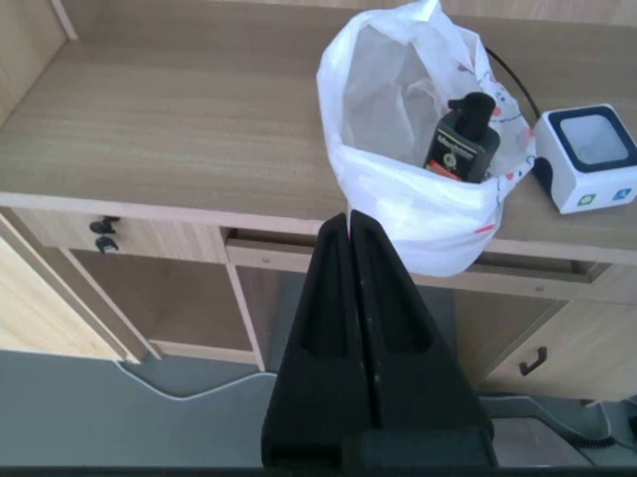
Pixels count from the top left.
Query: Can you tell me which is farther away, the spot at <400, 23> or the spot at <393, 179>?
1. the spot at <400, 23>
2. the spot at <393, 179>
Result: 1.
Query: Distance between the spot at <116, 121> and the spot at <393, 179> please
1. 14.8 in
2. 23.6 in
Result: 1.
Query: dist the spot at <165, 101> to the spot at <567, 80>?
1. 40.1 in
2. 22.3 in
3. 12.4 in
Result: 2.
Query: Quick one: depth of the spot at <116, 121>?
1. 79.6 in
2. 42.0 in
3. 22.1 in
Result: 3.
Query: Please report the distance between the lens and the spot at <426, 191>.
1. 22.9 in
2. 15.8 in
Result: 2.
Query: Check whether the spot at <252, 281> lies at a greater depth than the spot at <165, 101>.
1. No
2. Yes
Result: 2.
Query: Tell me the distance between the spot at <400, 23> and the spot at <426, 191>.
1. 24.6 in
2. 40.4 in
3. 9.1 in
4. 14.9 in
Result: 3.
